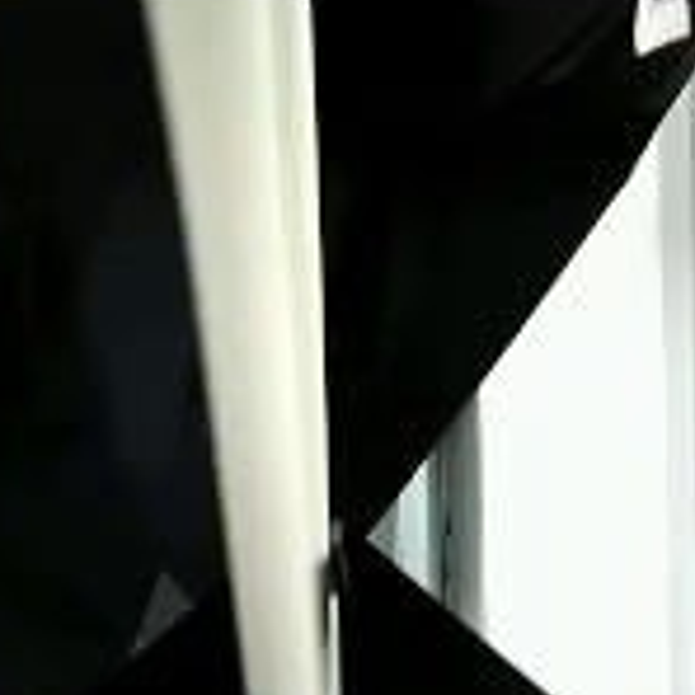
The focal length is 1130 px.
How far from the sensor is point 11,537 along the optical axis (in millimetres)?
236

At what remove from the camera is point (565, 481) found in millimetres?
301

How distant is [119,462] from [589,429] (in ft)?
0.42

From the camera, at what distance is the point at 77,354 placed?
0.24 m

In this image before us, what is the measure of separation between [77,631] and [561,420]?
13.6cm

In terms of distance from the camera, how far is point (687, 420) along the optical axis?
0.32m

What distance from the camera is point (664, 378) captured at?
1.028 feet

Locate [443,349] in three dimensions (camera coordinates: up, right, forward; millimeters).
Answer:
(-1, 23, 270)

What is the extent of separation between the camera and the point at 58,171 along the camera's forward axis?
0.775 feet

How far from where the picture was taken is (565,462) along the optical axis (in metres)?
0.30

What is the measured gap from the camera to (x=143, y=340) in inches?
9.56

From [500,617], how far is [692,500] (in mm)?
67

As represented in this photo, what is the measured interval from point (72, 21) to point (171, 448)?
93 millimetres

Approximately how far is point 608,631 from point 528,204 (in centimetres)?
11.9

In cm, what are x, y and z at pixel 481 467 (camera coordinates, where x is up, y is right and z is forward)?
(-3.1, 3.4, 29.1)

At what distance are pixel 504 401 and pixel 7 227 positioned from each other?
132 millimetres

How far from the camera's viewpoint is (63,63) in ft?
0.77

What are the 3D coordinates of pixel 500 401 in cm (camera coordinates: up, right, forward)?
(-1.4, 3.9, 29.3)
